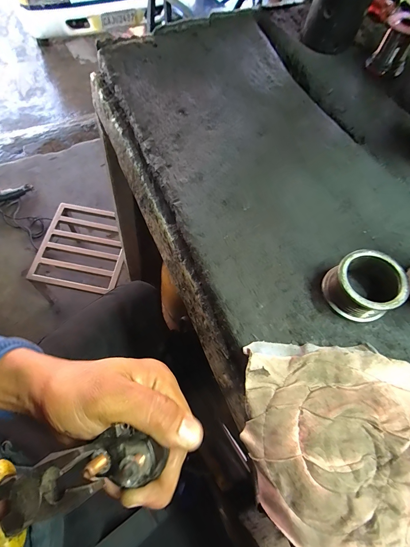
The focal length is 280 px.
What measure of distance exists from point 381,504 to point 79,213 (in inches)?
45.49

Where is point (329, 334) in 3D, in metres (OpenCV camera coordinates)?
(0.118, 0.062, 0.278)

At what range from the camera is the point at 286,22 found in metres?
0.527

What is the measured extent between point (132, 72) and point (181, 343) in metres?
0.511

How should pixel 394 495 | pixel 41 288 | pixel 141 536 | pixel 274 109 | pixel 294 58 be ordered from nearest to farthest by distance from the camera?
pixel 394 495, pixel 141 536, pixel 274 109, pixel 294 58, pixel 41 288

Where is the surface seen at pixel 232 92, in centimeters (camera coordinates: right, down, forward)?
(3.6, -26.4, 44.9)

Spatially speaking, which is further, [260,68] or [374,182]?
[260,68]

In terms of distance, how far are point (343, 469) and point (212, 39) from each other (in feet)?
2.001

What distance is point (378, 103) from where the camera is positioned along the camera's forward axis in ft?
1.464

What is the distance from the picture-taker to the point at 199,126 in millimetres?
411

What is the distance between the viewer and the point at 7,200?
4.268 ft

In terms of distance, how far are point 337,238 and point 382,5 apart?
45.8cm

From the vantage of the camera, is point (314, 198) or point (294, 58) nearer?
point (314, 198)

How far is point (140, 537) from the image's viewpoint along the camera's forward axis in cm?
31.9

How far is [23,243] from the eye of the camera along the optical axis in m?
1.250

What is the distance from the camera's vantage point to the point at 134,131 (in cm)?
39.7

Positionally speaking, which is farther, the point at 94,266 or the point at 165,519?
the point at 94,266

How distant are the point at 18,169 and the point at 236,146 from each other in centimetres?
150.0

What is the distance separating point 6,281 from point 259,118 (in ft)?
4.115

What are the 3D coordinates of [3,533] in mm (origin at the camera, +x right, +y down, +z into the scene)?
(-119, 154, 139)

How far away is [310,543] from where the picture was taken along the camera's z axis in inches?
7.58

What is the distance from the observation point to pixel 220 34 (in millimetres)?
503

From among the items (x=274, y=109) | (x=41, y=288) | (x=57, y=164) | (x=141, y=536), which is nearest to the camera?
(x=141, y=536)
